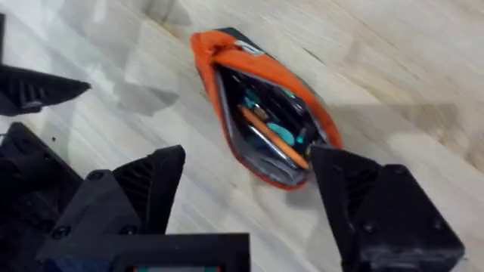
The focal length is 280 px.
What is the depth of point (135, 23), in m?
0.425
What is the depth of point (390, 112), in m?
0.344
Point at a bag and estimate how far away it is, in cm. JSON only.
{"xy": [276, 121], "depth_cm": 34.4}
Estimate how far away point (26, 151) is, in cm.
48.1
